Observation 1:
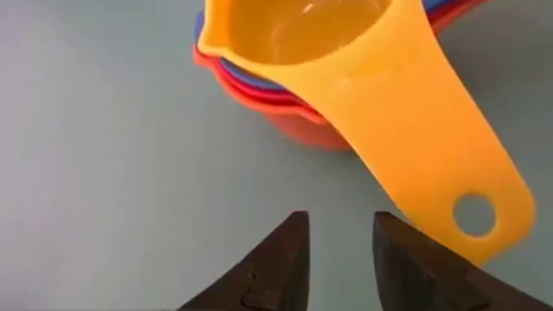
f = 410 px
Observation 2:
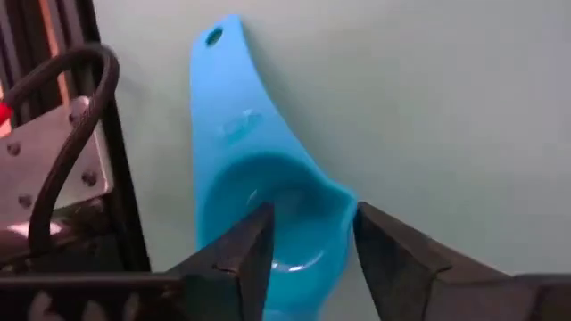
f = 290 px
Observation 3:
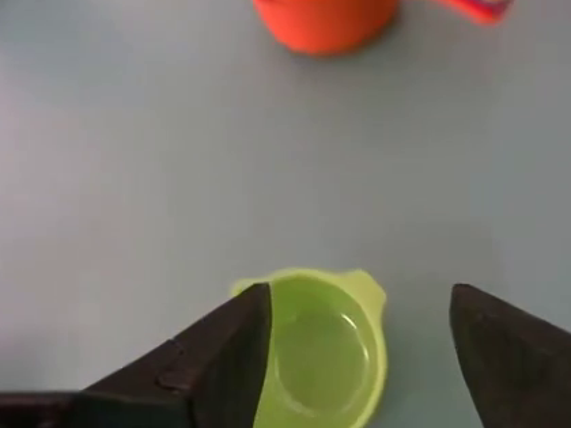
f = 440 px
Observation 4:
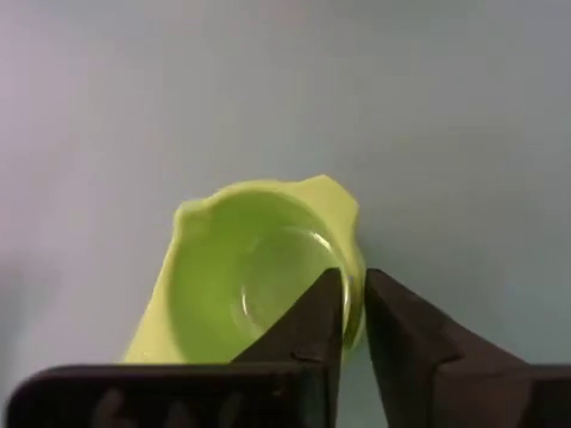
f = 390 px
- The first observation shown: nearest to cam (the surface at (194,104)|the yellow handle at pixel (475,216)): The yellow handle at pixel (475,216).
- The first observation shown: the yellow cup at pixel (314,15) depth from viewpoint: 17 cm.
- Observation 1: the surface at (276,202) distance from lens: 18 cm.
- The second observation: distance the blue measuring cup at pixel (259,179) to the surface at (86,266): 9 cm.
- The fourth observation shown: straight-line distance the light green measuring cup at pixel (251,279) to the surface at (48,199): 14 cm.
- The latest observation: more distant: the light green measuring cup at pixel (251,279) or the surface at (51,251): The surface at (51,251).
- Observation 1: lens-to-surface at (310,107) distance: 13 cm.
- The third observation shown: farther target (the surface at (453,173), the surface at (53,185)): The surface at (53,185).
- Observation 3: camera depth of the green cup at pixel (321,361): 18 cm.
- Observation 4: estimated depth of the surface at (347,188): 15 cm.
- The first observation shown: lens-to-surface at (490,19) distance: 16 cm.
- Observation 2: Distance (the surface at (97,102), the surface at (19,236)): 7 cm.
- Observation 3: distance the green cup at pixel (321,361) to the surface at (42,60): 30 cm.
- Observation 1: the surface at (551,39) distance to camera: 15 cm.
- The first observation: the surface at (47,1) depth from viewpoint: 34 cm.
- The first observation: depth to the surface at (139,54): 26 cm.
